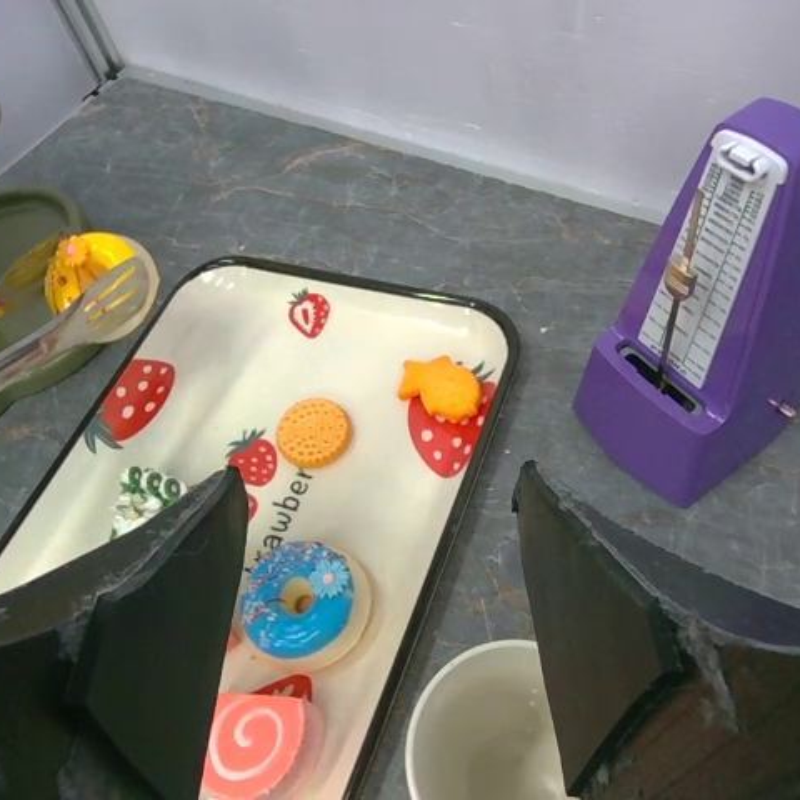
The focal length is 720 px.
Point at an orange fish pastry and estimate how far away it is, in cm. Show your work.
Pixel: (437, 382)
Endpoints: (432, 414), (451, 359)
Size in the image = sqrt((451 - 432)**2 + (414 - 359)**2) = 58 px
Real size ~ 3.8 cm
Depth = focal length * real size / size in the image = 720 * 3.8 / 58 = 47.2 cm
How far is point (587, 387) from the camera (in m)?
0.418
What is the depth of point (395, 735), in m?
0.359
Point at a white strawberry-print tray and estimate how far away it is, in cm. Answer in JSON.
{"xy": [270, 334], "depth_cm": 51.8}
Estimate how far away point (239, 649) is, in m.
0.392
